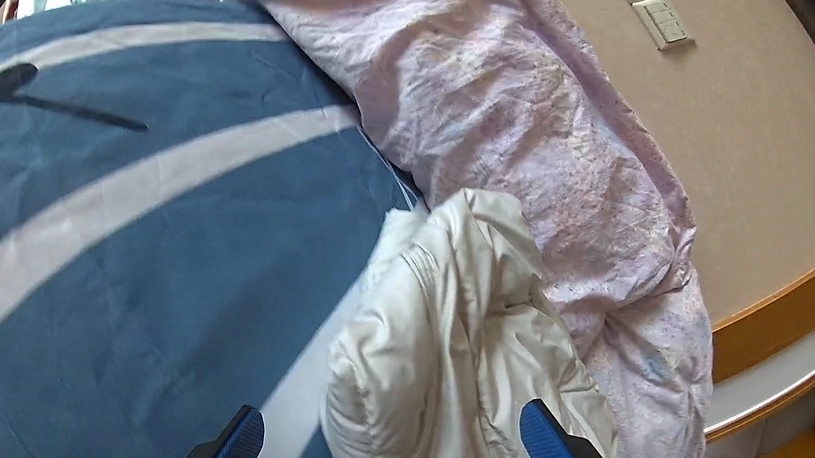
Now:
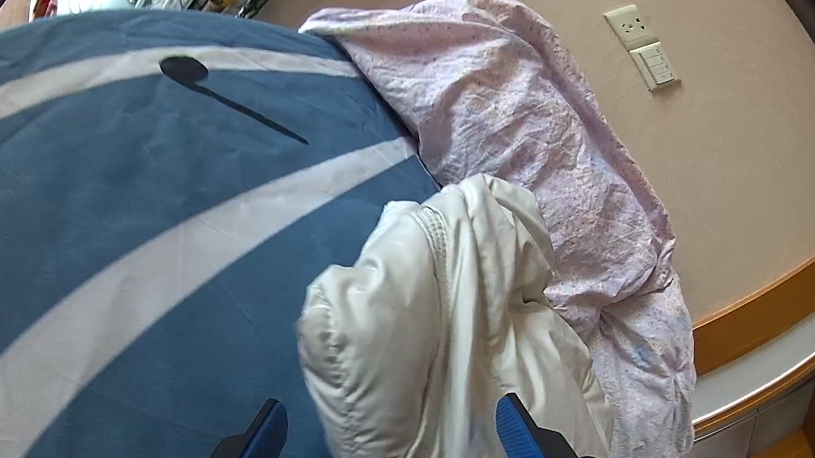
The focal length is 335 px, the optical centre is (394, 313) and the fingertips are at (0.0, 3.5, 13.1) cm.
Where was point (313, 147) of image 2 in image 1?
[155, 134]
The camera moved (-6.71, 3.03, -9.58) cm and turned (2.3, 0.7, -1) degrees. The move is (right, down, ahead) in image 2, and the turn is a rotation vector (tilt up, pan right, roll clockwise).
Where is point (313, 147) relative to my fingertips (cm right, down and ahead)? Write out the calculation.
Match in image 1: (155, 134)
Lens distortion: too large to triangulate
Estimated depth: about 22.1 cm
Right of the camera: about -6.0 cm
Down from the camera: about -12.3 cm
From the fingertips = (right, down, depth) - fingertips = (-6.0, -12.3, 22.1) - (0.0, 3.5, 13.1) = (-6.0, -15.8, 9.0) cm
Between the fingers? no
